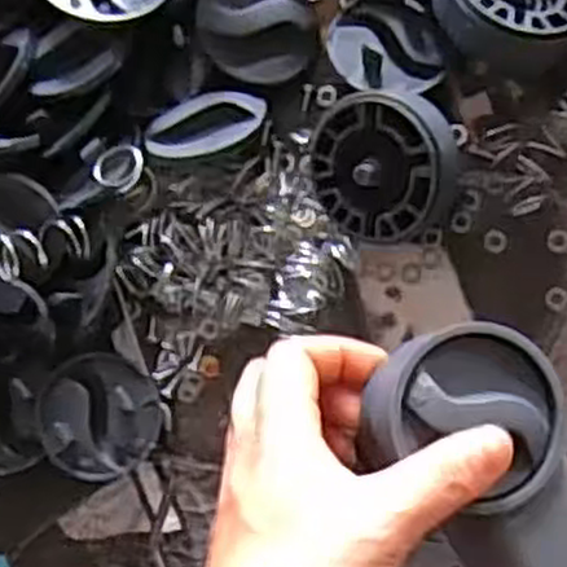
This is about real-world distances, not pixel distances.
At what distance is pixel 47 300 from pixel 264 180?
0.375ft

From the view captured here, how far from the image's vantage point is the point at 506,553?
0.34 meters

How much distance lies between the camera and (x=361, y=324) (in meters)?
0.45

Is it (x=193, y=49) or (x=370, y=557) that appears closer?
(x=370, y=557)

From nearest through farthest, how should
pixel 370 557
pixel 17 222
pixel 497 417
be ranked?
pixel 370 557 → pixel 497 417 → pixel 17 222

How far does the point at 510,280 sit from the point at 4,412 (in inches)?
9.63

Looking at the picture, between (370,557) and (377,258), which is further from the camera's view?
(377,258)

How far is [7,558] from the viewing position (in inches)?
18.82

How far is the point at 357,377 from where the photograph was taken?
1.222 feet

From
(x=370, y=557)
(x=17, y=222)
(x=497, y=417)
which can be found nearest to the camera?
(x=370, y=557)

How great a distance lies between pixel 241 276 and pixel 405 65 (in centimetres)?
12.3

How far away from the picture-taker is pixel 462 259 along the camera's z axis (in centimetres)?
44.7

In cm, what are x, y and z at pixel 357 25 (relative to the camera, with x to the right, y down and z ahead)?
(3.4, -11.9, 45.5)

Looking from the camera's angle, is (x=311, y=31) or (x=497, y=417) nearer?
(x=497, y=417)

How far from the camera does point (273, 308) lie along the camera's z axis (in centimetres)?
44.5

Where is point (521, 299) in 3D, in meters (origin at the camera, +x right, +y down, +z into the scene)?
(0.107, 0.007, 0.437)

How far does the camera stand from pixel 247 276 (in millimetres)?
461

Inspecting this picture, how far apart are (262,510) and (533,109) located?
23.0 cm

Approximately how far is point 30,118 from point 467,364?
9.21 inches

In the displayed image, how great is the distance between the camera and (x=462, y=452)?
321mm

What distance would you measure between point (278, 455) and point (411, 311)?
141 mm

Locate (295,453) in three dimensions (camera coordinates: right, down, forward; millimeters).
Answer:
(4, 58, 330)

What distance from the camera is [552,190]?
1.440 feet
